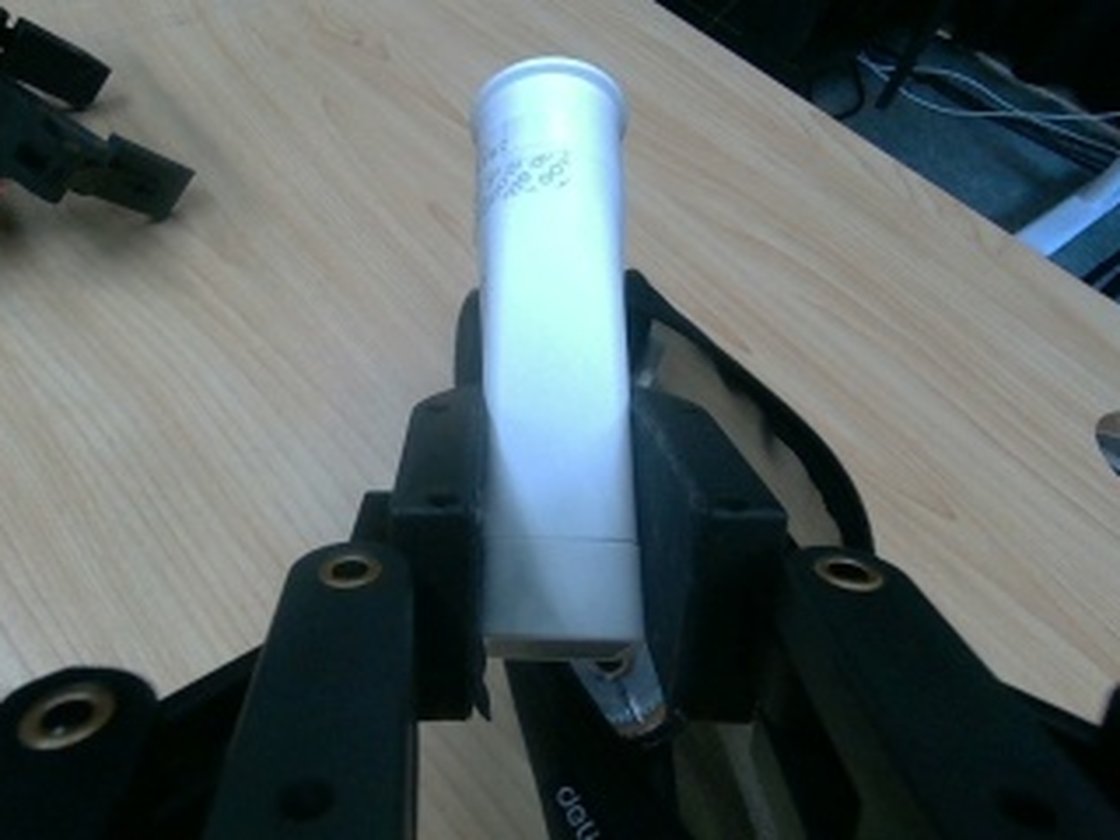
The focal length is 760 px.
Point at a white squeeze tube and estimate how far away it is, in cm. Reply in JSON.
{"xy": [565, 614], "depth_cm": 8.8}
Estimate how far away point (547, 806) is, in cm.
15.2
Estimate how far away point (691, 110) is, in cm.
41.8
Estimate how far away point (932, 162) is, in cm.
151.1
